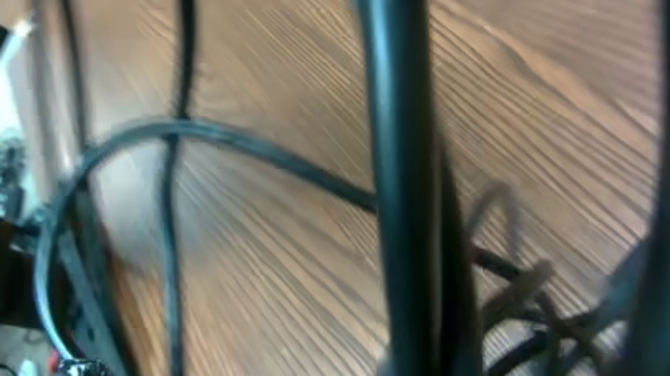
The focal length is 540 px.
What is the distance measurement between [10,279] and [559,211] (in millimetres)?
380

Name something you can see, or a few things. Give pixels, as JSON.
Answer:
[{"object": "black cable", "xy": [403, 153]}]

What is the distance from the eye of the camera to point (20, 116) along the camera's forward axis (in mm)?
718

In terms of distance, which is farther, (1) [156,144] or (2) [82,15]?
(2) [82,15]

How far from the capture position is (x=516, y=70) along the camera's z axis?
0.35 meters

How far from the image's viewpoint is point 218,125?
477 millimetres

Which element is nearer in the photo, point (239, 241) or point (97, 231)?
point (239, 241)

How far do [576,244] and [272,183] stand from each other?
215mm

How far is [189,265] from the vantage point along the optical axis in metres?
0.43

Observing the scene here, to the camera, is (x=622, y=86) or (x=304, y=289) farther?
(x=304, y=289)

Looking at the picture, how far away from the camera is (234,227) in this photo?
423 millimetres

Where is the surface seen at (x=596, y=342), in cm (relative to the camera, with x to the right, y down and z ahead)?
(12.3, 7.4, 27.2)

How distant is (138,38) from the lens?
611mm

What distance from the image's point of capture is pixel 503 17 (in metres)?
0.36

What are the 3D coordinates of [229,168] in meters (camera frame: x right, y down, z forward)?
(-0.090, -0.017, 0.450)

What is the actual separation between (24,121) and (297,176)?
51.0 cm

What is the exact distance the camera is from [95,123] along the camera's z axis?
59.7cm

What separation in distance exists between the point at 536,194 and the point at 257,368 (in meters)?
0.21
